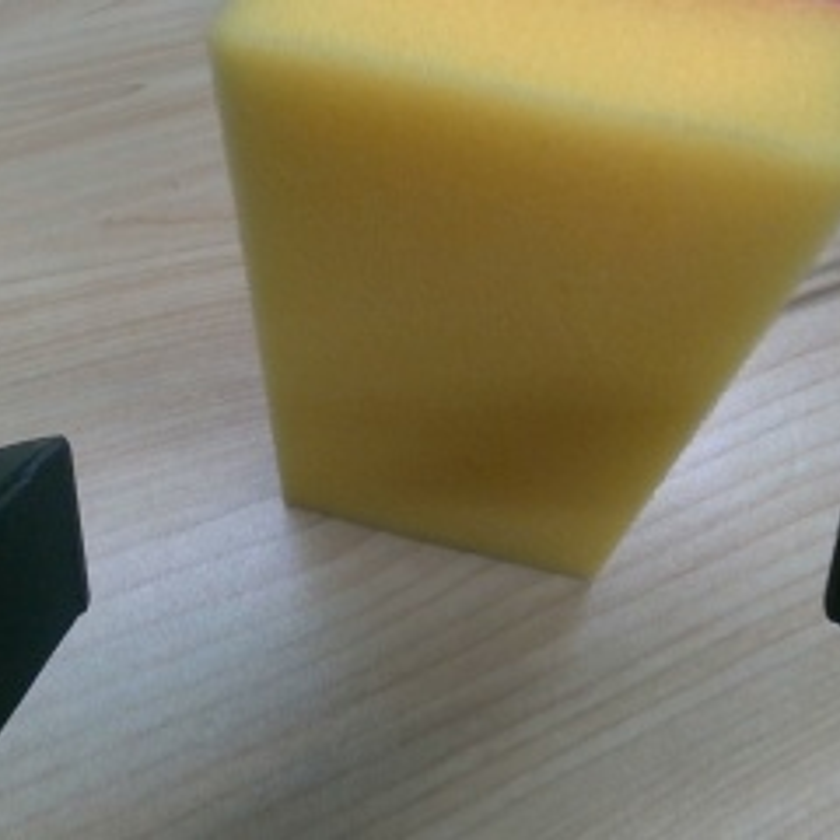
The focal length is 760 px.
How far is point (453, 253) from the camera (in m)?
0.095
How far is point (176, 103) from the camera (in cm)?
24.2
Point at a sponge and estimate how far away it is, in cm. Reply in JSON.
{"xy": [551, 183], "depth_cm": 8.3}
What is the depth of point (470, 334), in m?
0.107
